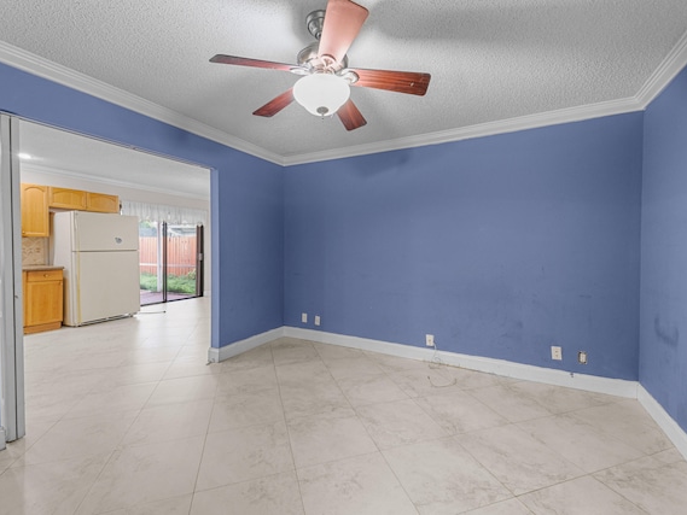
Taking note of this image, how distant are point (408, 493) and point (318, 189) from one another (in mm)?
3197

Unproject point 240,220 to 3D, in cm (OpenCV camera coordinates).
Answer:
(-115, -42, 355)

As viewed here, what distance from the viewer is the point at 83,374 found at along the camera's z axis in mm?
2971

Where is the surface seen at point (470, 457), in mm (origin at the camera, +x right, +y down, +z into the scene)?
(735, 1164, 1845)

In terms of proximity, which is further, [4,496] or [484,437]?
[484,437]

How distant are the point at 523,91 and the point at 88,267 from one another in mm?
5851

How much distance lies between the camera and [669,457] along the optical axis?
6.01ft

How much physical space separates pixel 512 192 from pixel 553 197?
0.33 metres

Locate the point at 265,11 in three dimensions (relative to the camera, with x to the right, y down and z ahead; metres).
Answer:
(-0.39, -1.21, 1.56)

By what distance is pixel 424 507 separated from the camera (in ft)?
4.89

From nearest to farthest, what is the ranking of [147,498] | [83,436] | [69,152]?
[147,498], [83,436], [69,152]

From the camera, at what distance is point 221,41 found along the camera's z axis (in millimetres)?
1798

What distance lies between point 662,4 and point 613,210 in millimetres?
1511

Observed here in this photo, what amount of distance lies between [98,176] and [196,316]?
9.18 feet

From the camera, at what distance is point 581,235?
2.71 metres

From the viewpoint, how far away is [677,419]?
195 centimetres

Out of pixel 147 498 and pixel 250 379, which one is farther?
pixel 250 379

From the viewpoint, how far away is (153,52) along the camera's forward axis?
1.91m

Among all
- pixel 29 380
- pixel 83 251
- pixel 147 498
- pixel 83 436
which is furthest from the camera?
pixel 83 251

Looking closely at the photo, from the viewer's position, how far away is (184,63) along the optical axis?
2025 millimetres

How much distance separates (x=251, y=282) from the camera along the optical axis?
12.2 ft

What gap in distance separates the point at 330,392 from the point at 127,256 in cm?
447
